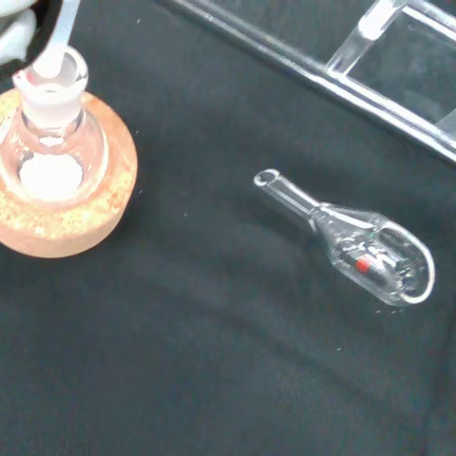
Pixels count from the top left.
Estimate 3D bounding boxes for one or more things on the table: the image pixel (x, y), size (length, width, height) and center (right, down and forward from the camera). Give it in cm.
1. clear glass pear-shaped flask: [371, 250], [10.6, 3.2, 2.3], [6.0, 0.4, 31.6] cm

